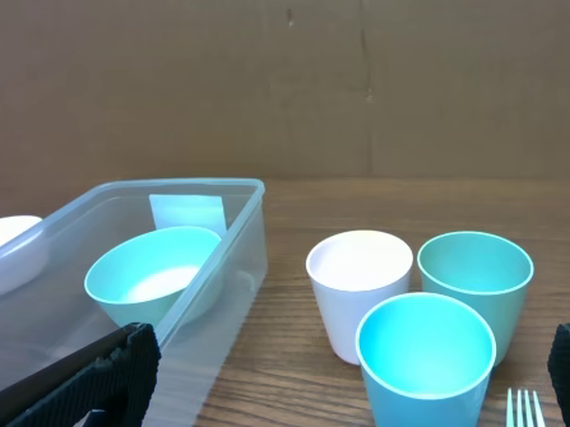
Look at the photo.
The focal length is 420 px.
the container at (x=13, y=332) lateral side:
left
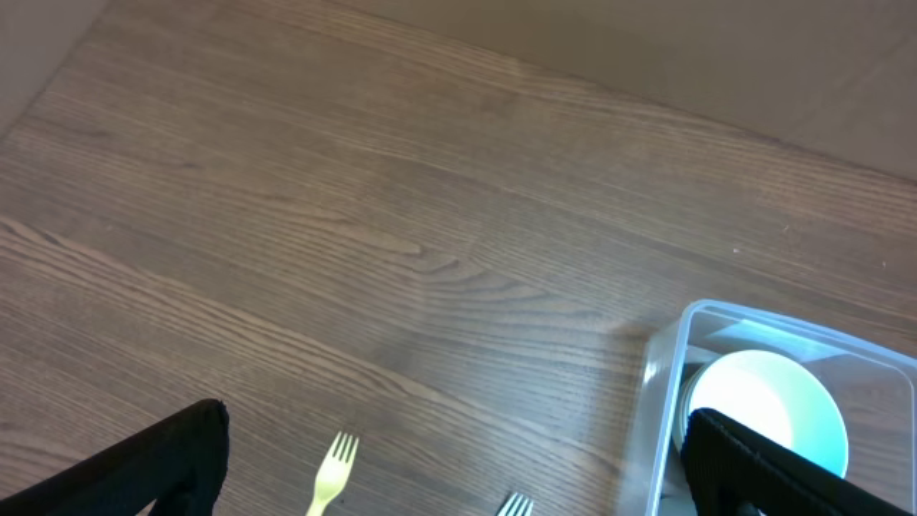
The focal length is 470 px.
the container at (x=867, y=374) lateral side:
right
